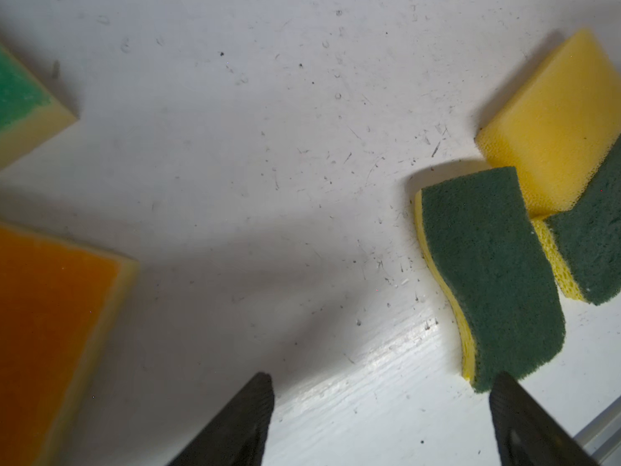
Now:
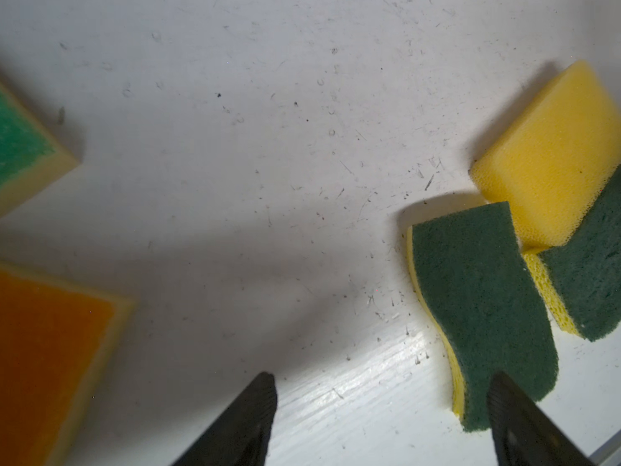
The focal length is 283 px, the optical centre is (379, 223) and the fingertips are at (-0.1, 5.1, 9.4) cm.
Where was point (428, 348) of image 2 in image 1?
[438, 314]
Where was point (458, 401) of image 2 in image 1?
[468, 365]
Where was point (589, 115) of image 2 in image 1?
[593, 82]
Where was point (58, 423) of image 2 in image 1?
[64, 384]
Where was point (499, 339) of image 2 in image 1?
[508, 300]
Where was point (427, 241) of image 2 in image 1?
[436, 204]
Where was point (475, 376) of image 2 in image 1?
[486, 337]
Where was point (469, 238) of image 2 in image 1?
[478, 201]
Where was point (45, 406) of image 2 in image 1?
[49, 365]
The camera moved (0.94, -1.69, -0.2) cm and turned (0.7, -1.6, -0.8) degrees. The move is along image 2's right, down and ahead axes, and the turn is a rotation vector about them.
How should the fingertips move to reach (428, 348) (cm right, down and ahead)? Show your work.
In image 1: (438, 314)
Lens distortion: small, but non-square pixels can throw off triangulation
Depth ≈ 17.2 cm
Right of the camera ≈ 3.0 cm
Down from the camera ≈ 7.1 cm
Offset = (right, down, depth) - fingertips = (3.0, 7.1, 17.2) - (-0.1, 5.1, 9.4) = (3.1, 2.0, 7.8) cm
If I closed now, would that point be between the fingertips? no
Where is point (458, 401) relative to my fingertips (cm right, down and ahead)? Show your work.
In image 1: (468, 365)
Lens distortion: small, but non-square pixels can throw off triangulation
Depth ≈ 16.4 cm
Right of the camera ≈ 4.6 cm
Down from the camera ≈ 9.7 cm
Offset = (right, down, depth) - fingertips = (4.6, 9.7, 16.4) - (-0.1, 5.1, 9.4) = (4.7, 4.6, 7.0) cm
If I closed now, would that point be between the fingertips? no
